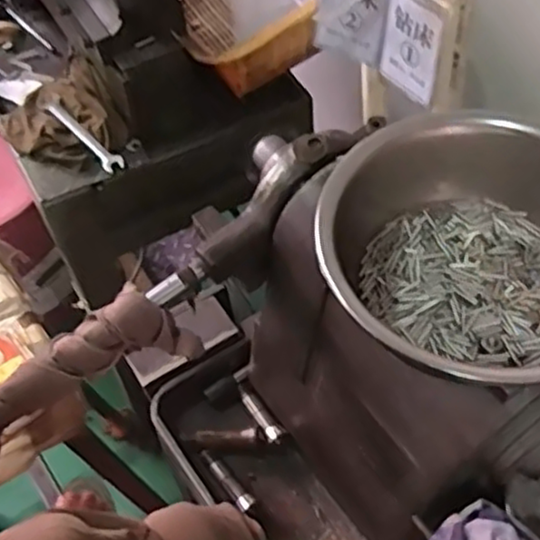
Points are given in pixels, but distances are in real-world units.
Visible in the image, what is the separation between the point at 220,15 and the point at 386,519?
2.584ft

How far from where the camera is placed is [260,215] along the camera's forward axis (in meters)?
0.52

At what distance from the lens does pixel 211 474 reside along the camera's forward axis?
64.5 cm

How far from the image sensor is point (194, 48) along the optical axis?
0.86 m

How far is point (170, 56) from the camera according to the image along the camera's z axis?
2.800 feet

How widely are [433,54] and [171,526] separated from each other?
441 millimetres

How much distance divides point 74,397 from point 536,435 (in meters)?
0.50

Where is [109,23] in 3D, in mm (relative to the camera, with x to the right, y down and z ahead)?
(-180, -272, 823)

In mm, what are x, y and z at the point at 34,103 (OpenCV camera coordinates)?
(-302, -209, 929)

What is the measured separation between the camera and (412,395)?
0.44 m

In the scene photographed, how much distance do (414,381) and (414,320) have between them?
0.05 meters

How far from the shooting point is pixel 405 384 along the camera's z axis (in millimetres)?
442

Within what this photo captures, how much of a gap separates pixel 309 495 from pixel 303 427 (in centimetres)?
6.6

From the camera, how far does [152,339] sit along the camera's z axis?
499 millimetres

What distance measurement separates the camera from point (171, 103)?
35.37 inches

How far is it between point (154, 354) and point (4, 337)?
0.18 m

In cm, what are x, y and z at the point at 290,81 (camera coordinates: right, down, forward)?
(2.8, -24.3, 95.6)

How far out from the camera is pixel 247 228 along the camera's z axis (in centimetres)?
51.7
